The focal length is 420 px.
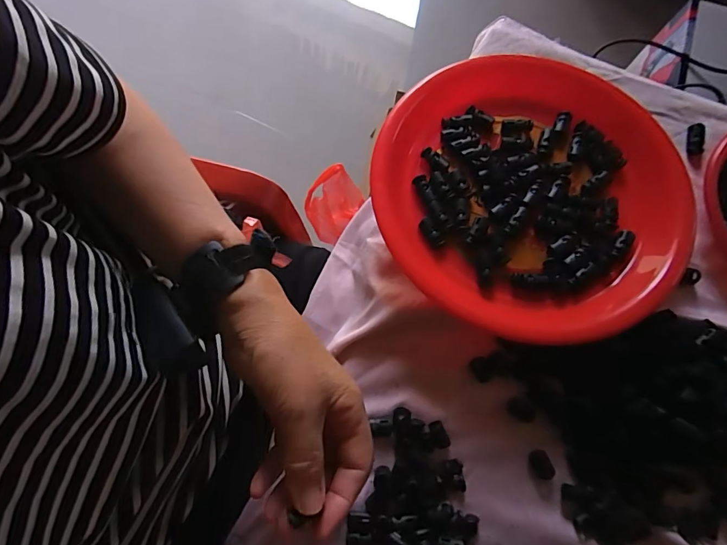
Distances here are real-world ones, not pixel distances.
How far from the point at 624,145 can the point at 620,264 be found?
4.37 inches

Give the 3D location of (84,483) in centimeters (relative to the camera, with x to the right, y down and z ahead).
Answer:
(-16.9, 12.8, 25.5)

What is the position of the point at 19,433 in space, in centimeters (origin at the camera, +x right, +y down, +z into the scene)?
(-16.6, 7.8, 20.2)

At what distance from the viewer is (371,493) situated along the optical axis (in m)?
0.331

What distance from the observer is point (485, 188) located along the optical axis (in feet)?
1.181

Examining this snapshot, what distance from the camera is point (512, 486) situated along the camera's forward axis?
0.334 m

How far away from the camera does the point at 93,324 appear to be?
226 mm

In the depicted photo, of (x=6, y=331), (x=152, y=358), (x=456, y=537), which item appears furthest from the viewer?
(x=456, y=537)

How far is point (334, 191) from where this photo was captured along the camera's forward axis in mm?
660

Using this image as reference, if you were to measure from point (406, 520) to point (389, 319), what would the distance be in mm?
151

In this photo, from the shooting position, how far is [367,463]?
10.53 inches

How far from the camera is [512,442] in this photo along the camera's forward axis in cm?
34.2

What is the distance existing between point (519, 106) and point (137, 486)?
44.2cm

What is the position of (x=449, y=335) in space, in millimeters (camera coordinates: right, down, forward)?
(71, 52, 353)

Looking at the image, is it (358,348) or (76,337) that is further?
(358,348)

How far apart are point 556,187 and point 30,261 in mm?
366

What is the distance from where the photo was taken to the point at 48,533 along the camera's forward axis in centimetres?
23.6

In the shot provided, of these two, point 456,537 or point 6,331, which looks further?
point 456,537

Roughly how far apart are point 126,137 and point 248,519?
313 millimetres

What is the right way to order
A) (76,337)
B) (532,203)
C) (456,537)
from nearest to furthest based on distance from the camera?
1. (76,337)
2. (456,537)
3. (532,203)

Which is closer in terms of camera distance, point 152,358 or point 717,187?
point 152,358

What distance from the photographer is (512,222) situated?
35.1cm

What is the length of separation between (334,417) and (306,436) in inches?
0.95
